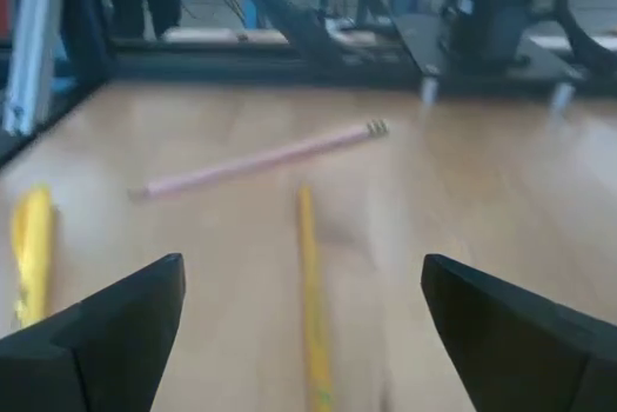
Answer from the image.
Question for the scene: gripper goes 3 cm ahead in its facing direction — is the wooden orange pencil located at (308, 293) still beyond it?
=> yes
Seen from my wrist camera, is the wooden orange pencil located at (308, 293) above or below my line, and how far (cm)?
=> 3.6 cm down
